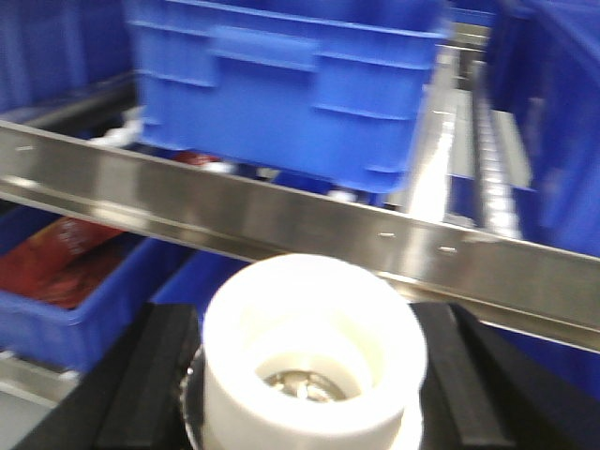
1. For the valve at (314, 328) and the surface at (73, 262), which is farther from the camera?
the surface at (73, 262)
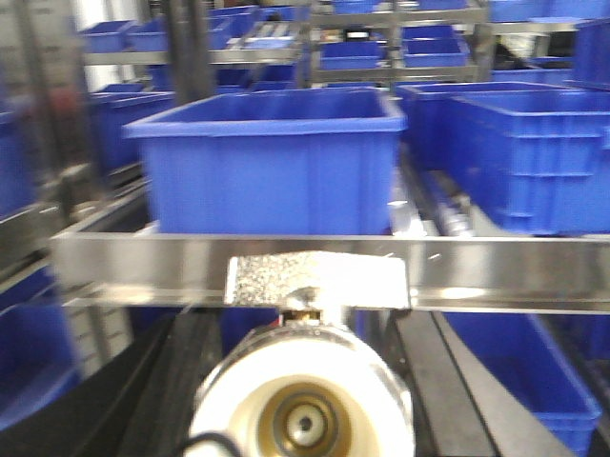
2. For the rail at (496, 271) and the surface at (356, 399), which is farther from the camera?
the rail at (496, 271)
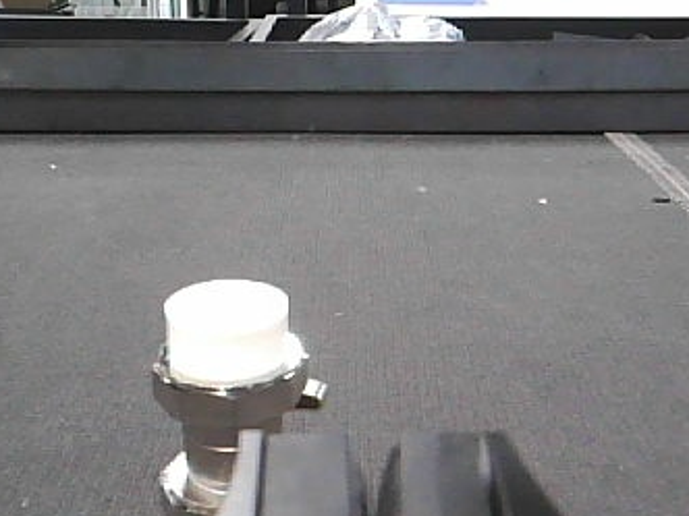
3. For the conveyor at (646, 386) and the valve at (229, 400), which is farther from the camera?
the conveyor
